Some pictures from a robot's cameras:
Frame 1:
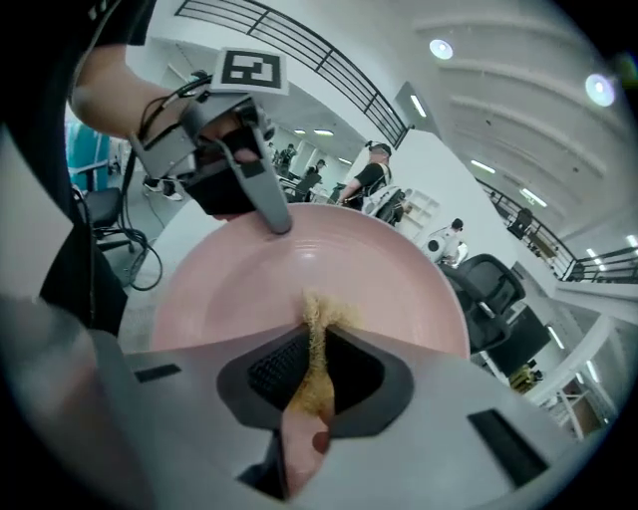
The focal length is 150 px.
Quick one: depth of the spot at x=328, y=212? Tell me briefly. Close to 0.16 meters.
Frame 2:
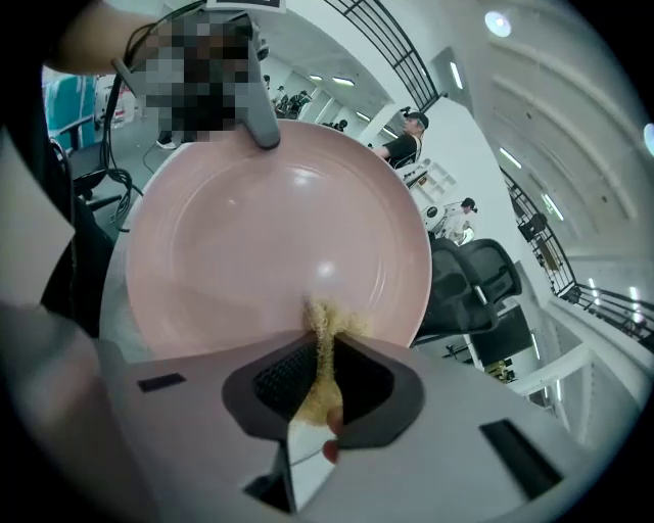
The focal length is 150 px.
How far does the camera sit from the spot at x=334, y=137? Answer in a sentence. It's 0.13 meters away.
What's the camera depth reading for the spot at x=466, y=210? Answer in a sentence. That's 1.76 meters.
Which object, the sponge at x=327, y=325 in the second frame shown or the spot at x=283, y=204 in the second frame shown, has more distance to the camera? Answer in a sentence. The spot at x=283, y=204 in the second frame shown sits farther back.
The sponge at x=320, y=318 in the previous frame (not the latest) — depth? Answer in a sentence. It's roughly 0.11 meters from the lens.
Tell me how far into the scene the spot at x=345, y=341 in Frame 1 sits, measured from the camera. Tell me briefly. Approximately 0.08 meters.
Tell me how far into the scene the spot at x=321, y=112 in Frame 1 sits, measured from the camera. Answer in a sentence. It's roughly 2.73 meters from the lens.
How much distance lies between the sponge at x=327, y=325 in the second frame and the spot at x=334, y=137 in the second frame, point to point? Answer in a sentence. My estimate is 0.18 meters.
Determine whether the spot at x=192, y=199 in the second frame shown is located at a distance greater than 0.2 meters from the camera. No.
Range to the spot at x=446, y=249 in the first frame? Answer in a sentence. It's roughly 1.92 meters from the lens.
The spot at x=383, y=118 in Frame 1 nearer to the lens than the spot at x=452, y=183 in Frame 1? No.
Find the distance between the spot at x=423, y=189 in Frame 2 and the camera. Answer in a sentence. The camera is 2.85 meters from the spot at x=423, y=189 in Frame 2.
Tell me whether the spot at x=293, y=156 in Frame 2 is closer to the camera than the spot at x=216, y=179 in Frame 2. No.
